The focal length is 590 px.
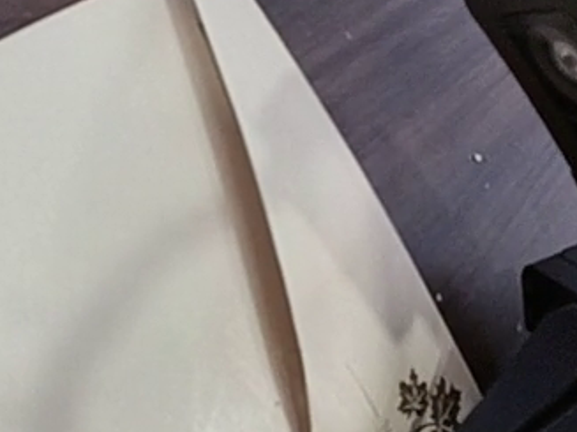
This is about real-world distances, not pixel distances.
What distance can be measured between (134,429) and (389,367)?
0.058m

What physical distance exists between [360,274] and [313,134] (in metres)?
0.031

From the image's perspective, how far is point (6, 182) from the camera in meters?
0.087

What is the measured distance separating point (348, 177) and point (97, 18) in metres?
0.062

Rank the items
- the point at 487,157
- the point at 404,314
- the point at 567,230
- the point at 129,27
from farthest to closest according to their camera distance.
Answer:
the point at 567,230, the point at 487,157, the point at 404,314, the point at 129,27

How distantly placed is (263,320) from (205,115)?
4.0 cm

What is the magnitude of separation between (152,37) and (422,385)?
95mm

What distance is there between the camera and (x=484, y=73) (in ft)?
0.588

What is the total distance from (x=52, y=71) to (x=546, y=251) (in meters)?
0.156

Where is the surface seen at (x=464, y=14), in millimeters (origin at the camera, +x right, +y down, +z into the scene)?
(58, -64, 180)

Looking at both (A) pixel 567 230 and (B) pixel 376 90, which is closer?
(B) pixel 376 90

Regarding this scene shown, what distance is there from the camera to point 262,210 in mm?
115

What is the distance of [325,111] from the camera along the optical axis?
13.3cm

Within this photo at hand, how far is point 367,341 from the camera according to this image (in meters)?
0.123

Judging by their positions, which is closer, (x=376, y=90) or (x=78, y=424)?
(x=78, y=424)

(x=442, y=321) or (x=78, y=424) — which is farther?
(x=442, y=321)

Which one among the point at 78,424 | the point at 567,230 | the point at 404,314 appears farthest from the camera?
the point at 567,230

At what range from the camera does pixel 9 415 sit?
0.080 m

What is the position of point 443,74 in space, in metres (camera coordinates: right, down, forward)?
(0.045, -0.040, 0.165)

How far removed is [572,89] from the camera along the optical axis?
0.082m

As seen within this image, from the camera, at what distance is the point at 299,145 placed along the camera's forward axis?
0.122 meters

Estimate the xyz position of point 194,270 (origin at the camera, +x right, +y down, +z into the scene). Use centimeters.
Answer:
(-1.7, 1.0, 10.4)

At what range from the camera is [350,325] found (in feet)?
0.397
